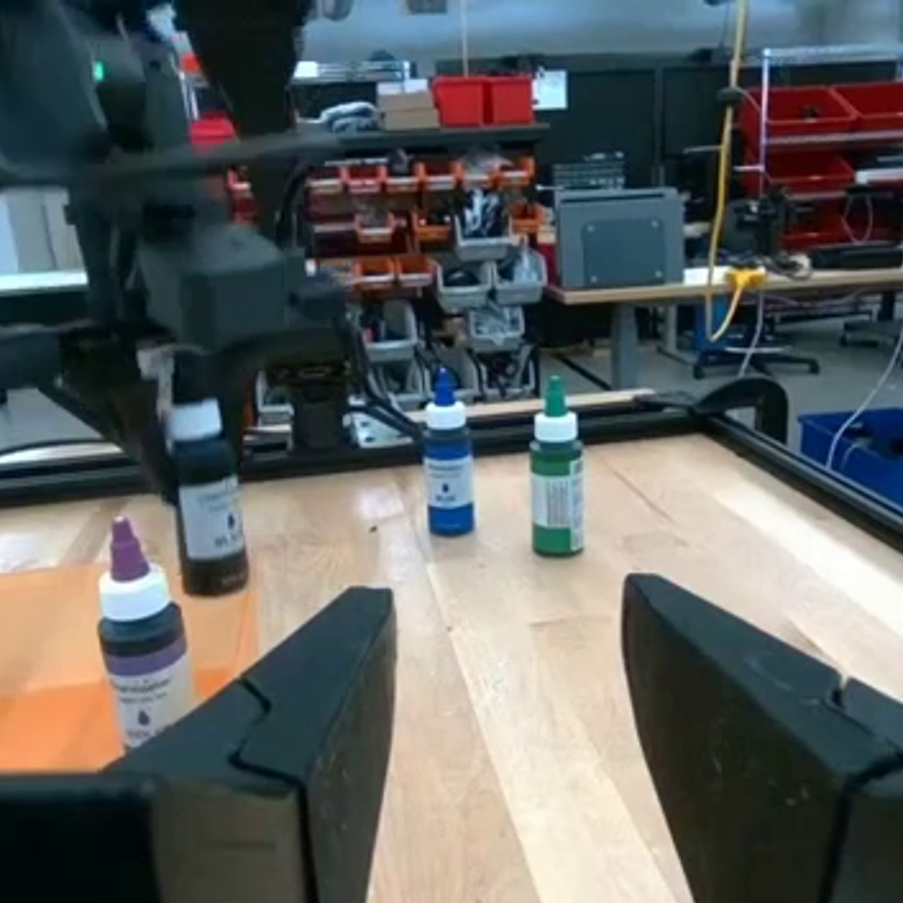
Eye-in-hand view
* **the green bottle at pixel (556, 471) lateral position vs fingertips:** Right by 6.7 cm.
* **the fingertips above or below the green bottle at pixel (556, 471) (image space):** Below.
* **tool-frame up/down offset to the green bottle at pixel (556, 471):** Down by 13.5 cm.
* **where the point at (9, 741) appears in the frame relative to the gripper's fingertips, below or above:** Below.
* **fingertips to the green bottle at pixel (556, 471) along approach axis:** 39.9 cm.
